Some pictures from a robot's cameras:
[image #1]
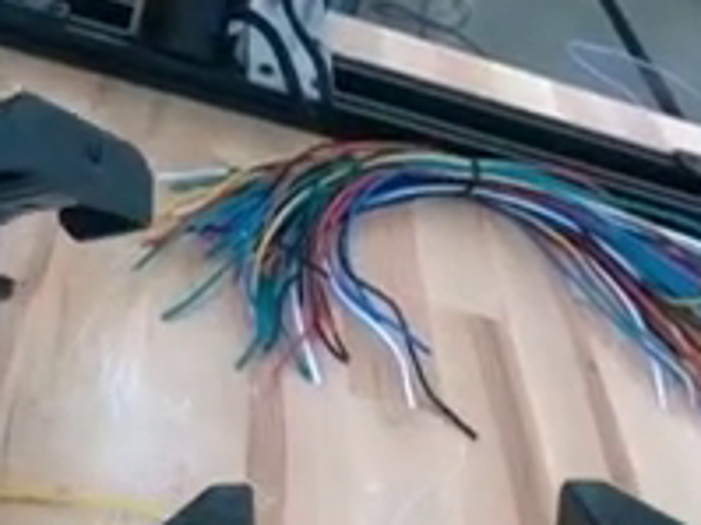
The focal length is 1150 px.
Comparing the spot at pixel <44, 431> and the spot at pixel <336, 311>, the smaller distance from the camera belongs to the spot at pixel <44, 431>.
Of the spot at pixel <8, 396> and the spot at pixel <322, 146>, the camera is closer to the spot at pixel <8, 396>.
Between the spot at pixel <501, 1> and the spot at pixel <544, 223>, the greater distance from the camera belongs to the spot at pixel <501, 1>.
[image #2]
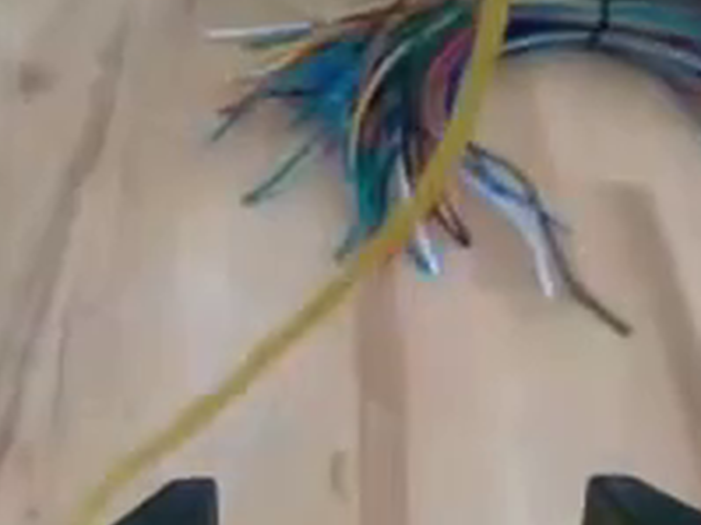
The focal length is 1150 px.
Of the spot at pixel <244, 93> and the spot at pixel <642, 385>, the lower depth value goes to the spot at pixel <642, 385>.
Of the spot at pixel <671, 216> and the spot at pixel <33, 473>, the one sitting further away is the spot at pixel <671, 216>.
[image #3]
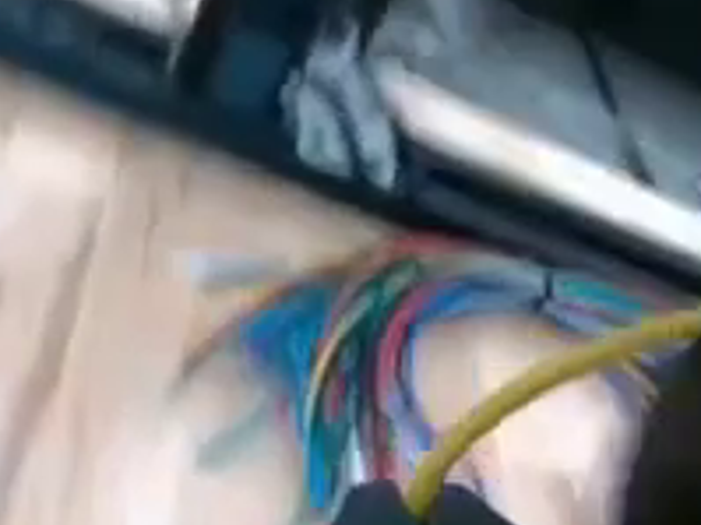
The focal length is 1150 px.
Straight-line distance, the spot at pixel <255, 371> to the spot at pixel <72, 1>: 8 in.
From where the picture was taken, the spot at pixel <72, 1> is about 20 in away.
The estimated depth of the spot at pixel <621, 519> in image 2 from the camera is 4 in.
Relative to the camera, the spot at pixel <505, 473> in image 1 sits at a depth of 18 in.
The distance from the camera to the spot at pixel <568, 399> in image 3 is 20 in.
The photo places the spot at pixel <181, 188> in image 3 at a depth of 19 in.
